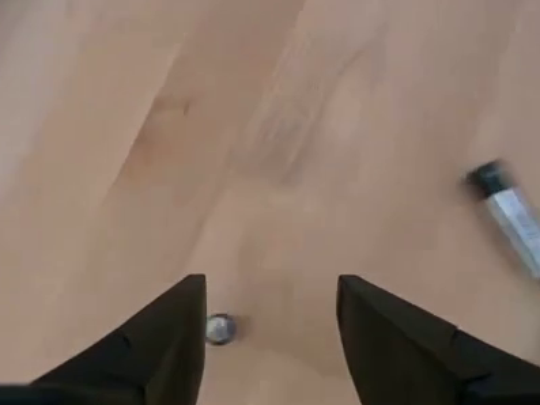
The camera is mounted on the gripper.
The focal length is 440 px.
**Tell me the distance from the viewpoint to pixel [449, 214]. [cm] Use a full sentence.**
In camera coordinates, pixel [449, 214] has a depth of 19.0 cm.

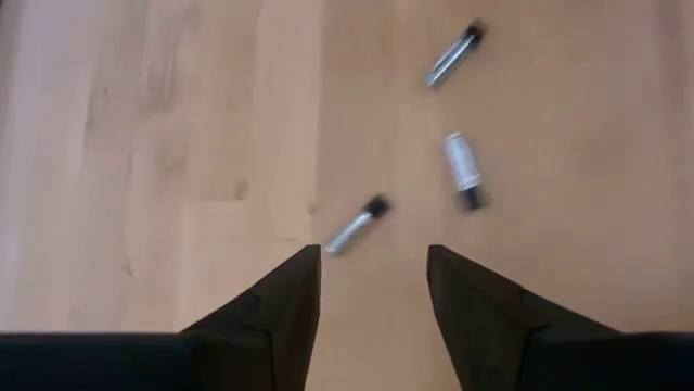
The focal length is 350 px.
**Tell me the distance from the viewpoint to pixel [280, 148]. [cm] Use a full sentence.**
In camera coordinates, pixel [280, 148] has a depth of 22.8 cm.

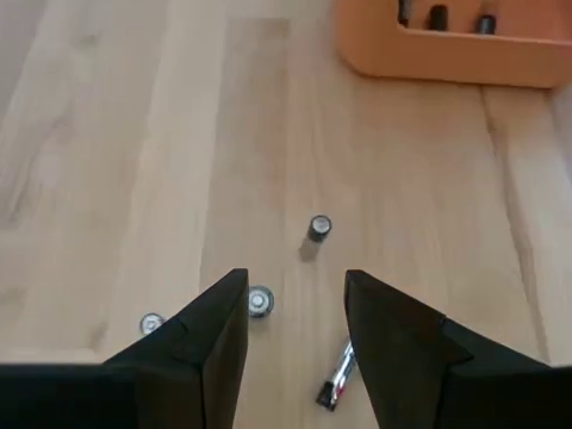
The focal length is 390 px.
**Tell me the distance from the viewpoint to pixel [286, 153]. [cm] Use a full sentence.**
In camera coordinates, pixel [286, 153] has a depth of 25.4 cm.

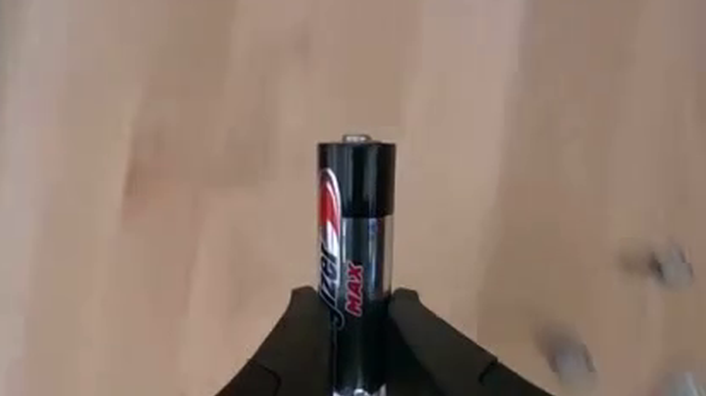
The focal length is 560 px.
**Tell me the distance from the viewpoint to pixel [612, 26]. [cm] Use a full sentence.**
In camera coordinates, pixel [612, 26] has a depth of 24.5 cm.

